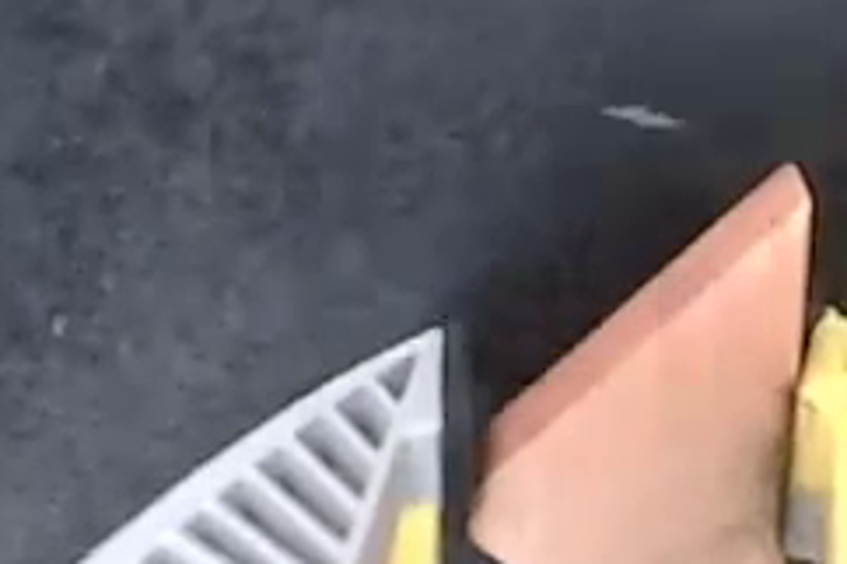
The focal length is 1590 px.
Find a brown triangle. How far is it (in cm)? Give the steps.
Location: (656, 481)
Endpoints: (487, 439), (787, 461)
Size in the image = √((787 − 487)² + (461 − 439)²) = 301 px
Actual size ≈ 2.3 cm
Depth = focal length × actual size ÷ size in the image = 1590 × 2.3 ÷ 301 = 12.1 cm
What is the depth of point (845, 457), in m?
0.11
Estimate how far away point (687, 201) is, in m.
0.12
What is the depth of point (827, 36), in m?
0.11
